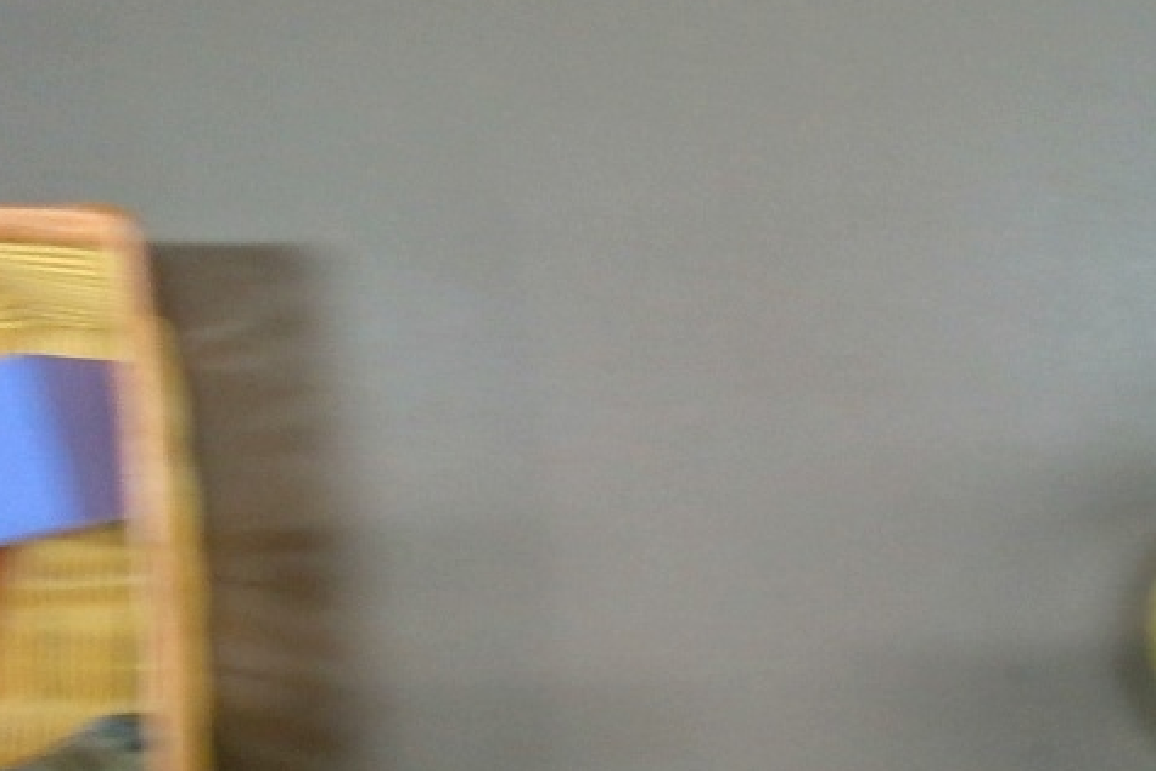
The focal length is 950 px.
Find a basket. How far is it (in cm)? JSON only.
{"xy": [83, 628], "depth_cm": 38.7}
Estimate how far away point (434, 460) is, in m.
0.375
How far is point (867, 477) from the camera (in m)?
0.362
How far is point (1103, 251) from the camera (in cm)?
34.5
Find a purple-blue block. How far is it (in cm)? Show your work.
Position in the image: (23, 426)
Edge pixels: (25, 356), (25, 538)
Apparent size = 538 − 356 = 182 px
Real size ≈ 6.2 cm
Depth = focal length × real size / apparent size = 950 × 6.2 / 182 = 32.4 cm
